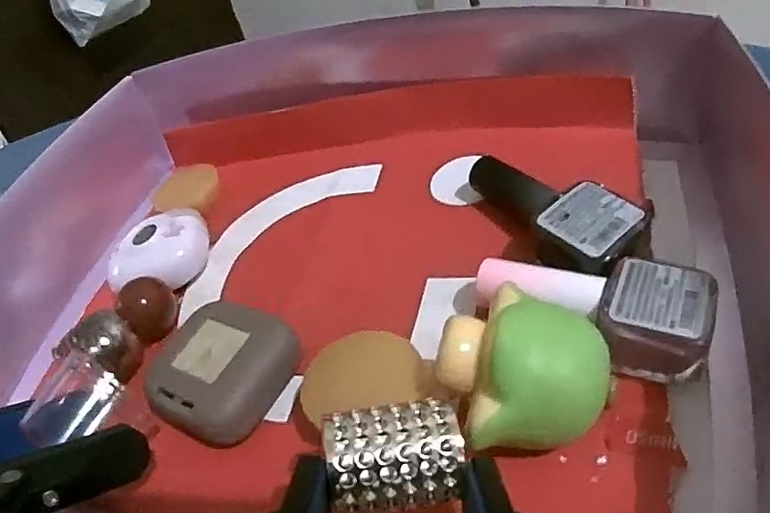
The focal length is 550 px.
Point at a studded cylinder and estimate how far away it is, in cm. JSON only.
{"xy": [400, 457], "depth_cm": 11.9}
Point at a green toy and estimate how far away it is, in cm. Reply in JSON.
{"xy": [533, 369], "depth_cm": 12.8}
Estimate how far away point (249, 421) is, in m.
0.171
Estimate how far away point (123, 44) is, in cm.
95.5
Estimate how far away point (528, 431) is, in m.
0.133
